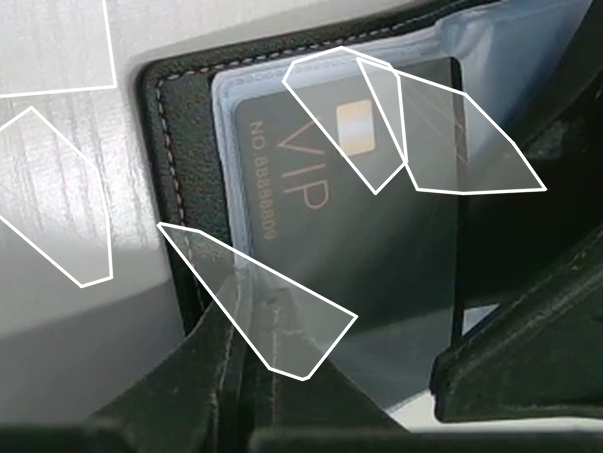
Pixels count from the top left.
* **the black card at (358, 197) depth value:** 15 cm
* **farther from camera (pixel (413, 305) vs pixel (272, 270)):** Pixel (413, 305)
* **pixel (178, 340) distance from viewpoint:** 15 cm
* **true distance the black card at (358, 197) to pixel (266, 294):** 3 cm
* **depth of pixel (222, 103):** 13 cm
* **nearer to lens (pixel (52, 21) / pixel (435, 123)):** Pixel (52, 21)
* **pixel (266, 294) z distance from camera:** 14 cm
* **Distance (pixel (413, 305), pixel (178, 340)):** 6 cm
